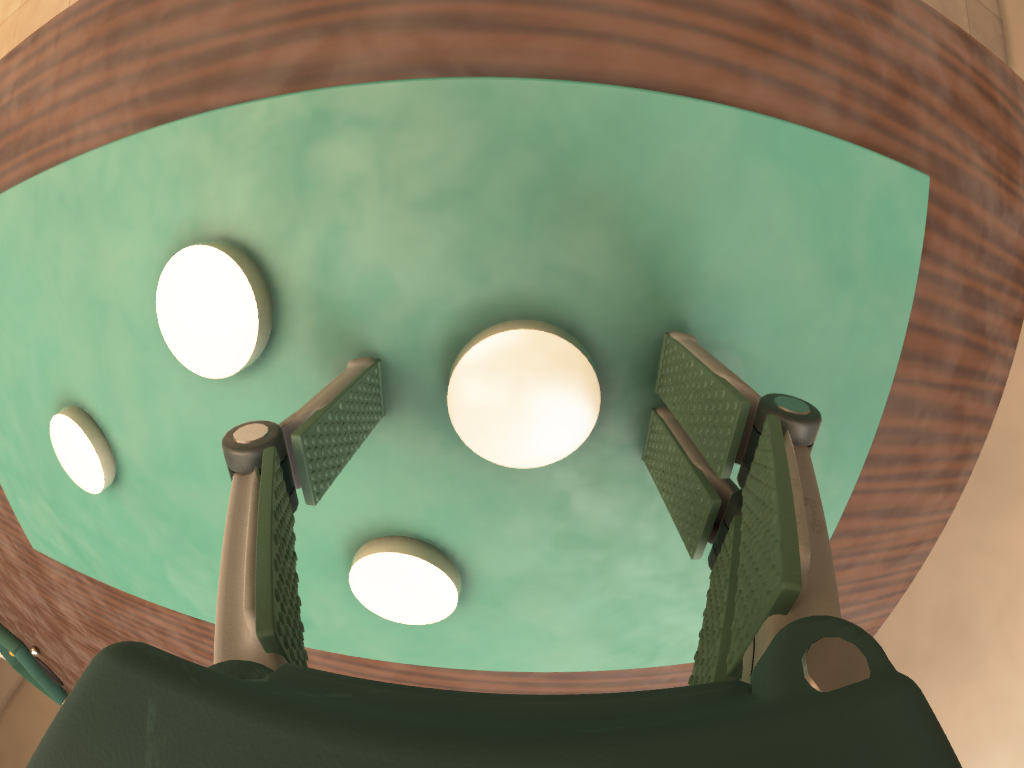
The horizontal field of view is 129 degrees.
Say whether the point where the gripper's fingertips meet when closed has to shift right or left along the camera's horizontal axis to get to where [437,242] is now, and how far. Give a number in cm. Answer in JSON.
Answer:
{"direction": "left", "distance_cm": 3.0}

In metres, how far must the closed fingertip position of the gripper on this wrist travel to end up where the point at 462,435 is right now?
0.025

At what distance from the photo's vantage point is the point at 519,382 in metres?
0.171

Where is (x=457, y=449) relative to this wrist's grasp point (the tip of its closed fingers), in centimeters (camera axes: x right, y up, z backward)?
(-2.6, -2.0, -2.5)

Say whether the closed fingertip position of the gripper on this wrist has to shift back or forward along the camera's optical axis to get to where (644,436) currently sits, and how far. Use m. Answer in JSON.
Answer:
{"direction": "forward", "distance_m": 0.021}

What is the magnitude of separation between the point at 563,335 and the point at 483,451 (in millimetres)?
57

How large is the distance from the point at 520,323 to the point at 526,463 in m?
0.058

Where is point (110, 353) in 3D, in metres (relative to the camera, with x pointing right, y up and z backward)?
(-0.224, 0.017, -0.183)

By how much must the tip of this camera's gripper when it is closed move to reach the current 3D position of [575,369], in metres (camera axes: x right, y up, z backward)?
(0.022, 0.015, 0.006)

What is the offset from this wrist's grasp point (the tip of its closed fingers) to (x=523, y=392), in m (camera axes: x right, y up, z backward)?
(0.003, 0.006, 0.003)

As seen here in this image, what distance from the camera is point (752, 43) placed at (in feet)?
0.441

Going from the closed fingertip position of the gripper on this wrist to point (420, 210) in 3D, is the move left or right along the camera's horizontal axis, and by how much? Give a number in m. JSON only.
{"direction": "left", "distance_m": 0.036}

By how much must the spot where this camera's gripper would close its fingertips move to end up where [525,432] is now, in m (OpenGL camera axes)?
(0.004, -0.010, -0.004)

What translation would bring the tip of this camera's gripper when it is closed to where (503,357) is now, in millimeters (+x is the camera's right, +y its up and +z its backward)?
(-5, 19, 8)

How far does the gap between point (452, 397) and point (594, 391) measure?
0.055 meters

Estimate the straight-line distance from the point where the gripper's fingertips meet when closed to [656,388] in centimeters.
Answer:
6.0

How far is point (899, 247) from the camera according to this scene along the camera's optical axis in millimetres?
157

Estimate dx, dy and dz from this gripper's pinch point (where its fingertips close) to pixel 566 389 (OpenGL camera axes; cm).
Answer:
(1.9, 0.7, 0.4)

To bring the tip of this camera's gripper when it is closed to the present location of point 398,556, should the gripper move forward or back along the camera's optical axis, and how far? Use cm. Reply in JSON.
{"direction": "forward", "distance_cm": 3.4}

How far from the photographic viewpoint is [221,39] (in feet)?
0.435
